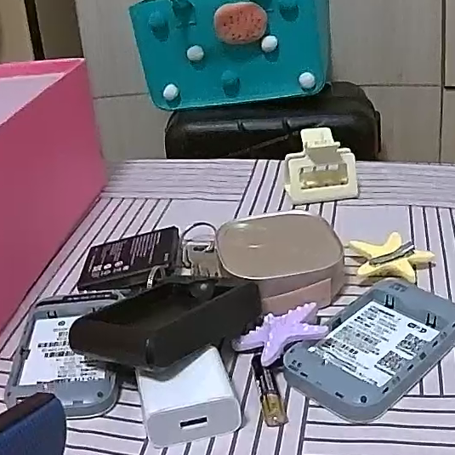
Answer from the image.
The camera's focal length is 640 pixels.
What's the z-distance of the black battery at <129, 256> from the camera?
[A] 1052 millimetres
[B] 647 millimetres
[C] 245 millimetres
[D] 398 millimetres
D
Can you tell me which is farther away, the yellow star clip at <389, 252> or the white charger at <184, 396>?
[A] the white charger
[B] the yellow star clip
B
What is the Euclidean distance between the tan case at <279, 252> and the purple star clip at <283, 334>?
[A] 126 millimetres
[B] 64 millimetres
B
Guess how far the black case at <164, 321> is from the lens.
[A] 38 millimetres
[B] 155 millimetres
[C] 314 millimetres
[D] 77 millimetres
C
